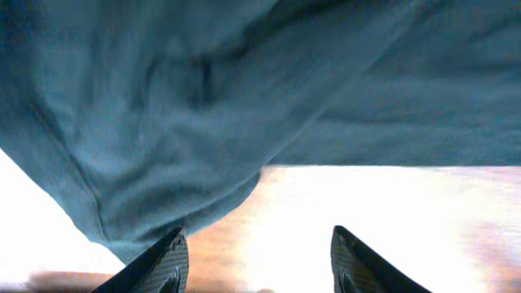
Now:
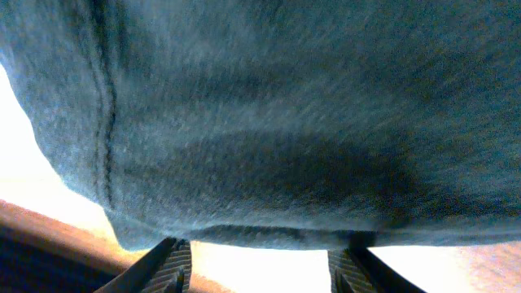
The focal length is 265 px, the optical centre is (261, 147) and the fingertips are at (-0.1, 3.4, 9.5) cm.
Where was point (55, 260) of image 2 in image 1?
out of view
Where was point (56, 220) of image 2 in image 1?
[94, 272]
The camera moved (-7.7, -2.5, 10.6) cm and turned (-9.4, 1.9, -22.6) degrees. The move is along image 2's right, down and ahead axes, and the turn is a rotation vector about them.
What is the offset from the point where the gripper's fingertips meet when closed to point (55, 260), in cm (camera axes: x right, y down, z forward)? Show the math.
In image 1: out of view, so can't triangulate
Depth by eye ≈ 14.7 cm
Right of the camera ≈ -11.5 cm
Down from the camera ≈ 6.4 cm
Offset = (right, down, depth) − fingertips = (-11.5, 6.4, 14.7) − (-0.1, 3.4, 9.5) = (-11.4, 3.0, 5.2) cm
Between the fingers? no
